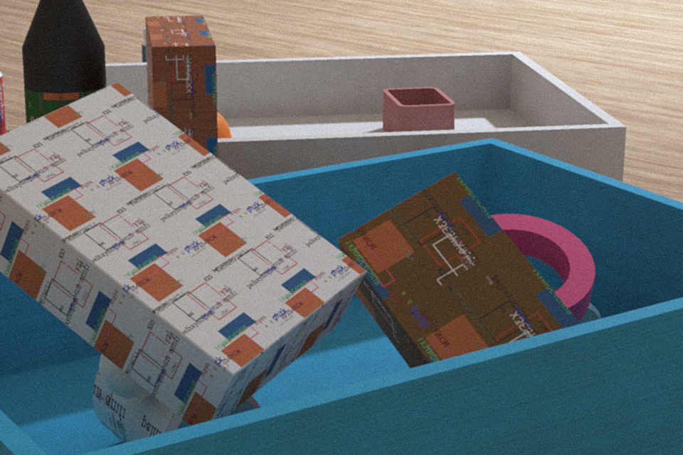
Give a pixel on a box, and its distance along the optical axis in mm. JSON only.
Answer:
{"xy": [163, 254], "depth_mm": 935}

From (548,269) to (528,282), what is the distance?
325 millimetres

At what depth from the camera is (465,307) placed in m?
0.994

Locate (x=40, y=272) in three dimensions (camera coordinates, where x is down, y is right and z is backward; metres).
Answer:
(0.027, -0.182, -0.928)

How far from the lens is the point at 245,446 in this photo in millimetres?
808

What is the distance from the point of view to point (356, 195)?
1.291 meters

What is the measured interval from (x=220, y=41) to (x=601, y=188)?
1270 mm

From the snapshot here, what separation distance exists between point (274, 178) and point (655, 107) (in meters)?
0.899

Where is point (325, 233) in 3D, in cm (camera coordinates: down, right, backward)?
(0.5, -1.3, -128.3)

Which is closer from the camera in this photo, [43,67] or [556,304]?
[556,304]

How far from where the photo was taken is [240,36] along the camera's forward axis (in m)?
2.461

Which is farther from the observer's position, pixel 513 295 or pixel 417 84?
pixel 417 84

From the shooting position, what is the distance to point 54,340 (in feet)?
3.832

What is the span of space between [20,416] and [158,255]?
0.226 metres

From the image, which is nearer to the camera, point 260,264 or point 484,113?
point 260,264

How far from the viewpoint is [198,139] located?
1.346m

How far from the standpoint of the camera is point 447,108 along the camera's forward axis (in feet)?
5.903

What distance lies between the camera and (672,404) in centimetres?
99.0
